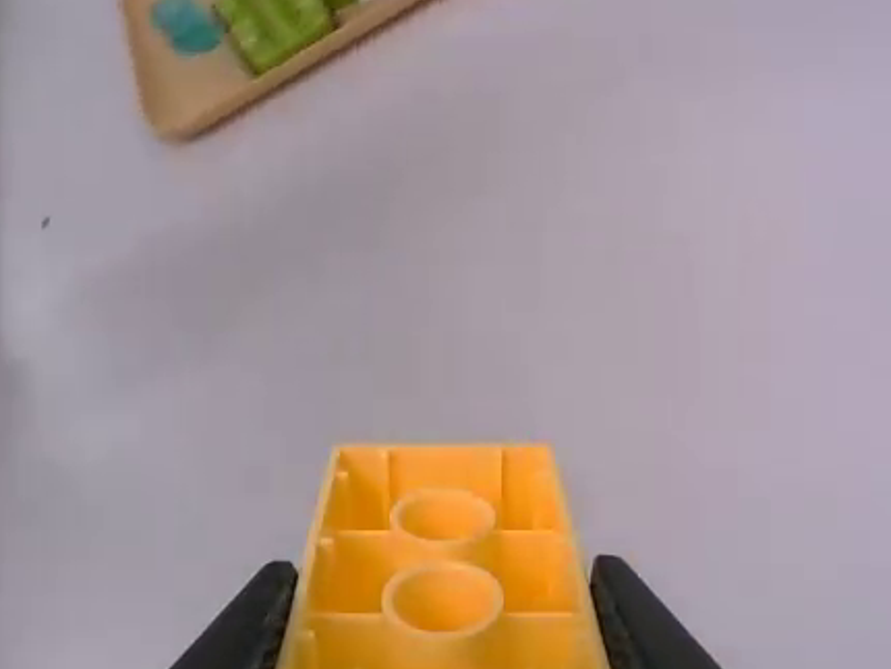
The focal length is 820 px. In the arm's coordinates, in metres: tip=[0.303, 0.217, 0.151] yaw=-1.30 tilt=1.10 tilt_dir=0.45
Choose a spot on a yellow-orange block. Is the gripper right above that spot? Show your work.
Yellow-orange block: at (442, 638)
Where the gripper would land: (447, 605)
Gap right in the image ~ 0.003 m
Gap up in the image ~ -0.007 m
Image right, in the arm's axes = (cos(yaw), sin(yaw)) = (cos(-1.30), sin(-1.30)) = (0.267, -0.964)
Image up, in the arm's axes = (-sin(yaw), cos(yaw)) = (0.964, 0.267)
Move = gap right * image right + gap up * image up = 0.003 * (0.267, -0.964) + (-0.007) * (0.964, 0.267) = (-0.006, -0.005) m
Goal = tip + move = (0.303, 0.217) + (-0.006, -0.005) = (0.297, 0.212) m
Distance to move = sqrt((-0.006)**2 + (-0.005)**2) = 0.008 m
Lined up (within 0.02 m)? 0.008 < 0.02, so yes
